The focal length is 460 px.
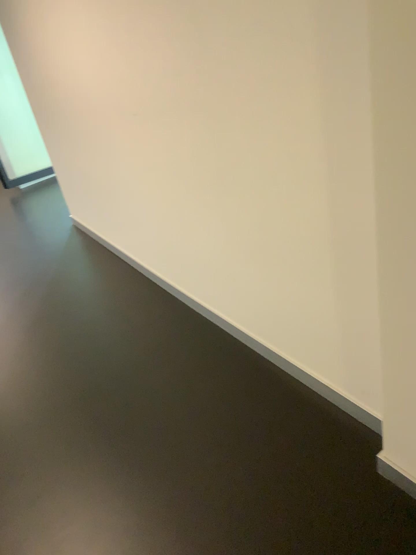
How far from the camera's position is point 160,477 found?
168 cm

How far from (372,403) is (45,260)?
9.40 feet

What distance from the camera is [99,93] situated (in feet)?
8.08

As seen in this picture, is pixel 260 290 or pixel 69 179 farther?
pixel 69 179

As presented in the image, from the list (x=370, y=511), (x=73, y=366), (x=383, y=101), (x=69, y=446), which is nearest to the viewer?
(x=383, y=101)

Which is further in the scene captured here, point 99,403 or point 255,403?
point 99,403

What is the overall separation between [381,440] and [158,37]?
1642mm

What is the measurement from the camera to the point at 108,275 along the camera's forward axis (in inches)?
127

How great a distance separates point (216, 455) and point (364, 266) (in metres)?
0.89

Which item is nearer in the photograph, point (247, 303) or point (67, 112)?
point (247, 303)

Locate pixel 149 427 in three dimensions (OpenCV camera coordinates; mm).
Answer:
(-245, 624, 1910)

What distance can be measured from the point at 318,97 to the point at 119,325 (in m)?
1.79

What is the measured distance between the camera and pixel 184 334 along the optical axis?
244cm

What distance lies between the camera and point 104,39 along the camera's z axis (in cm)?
216

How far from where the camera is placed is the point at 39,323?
9.32 feet

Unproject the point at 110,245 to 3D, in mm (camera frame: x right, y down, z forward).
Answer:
(-761, -239, 3578)

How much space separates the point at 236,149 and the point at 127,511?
1.31m

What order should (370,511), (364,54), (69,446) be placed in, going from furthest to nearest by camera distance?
(69,446)
(370,511)
(364,54)

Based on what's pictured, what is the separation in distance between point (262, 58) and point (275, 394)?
1268mm

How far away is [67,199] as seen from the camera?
4.14 meters

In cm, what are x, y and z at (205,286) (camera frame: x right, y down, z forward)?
(-2, 5, 234)

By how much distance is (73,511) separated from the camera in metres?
1.63

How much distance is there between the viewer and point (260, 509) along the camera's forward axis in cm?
150
